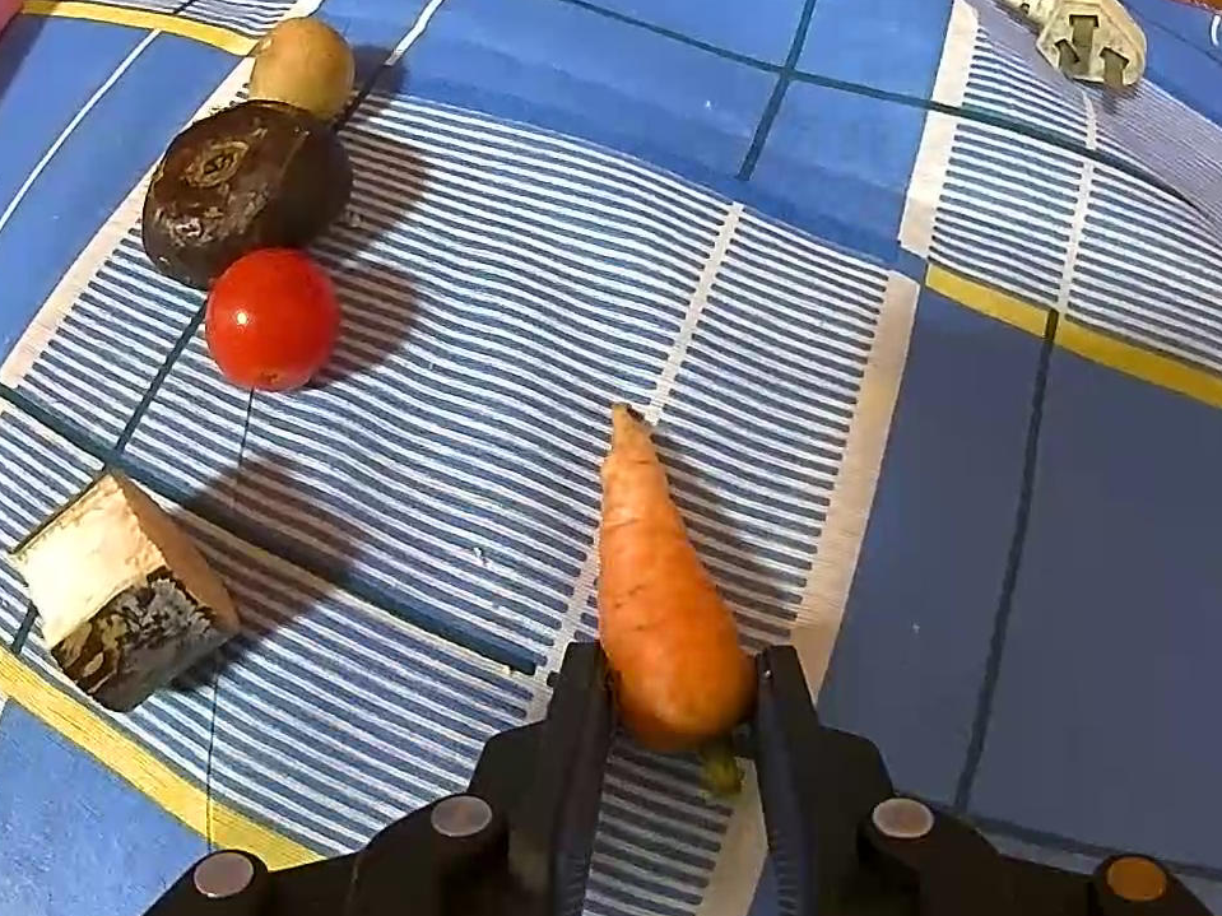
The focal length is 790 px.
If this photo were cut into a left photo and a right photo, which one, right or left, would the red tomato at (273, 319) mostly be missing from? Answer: Right
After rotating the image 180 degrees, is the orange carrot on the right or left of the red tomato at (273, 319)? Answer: Left
